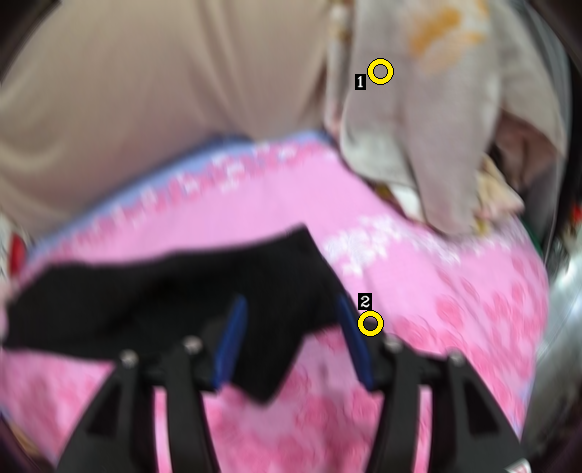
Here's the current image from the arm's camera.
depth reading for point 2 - 9 centimeters
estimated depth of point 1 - 27 centimeters
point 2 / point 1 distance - 38 centimeters
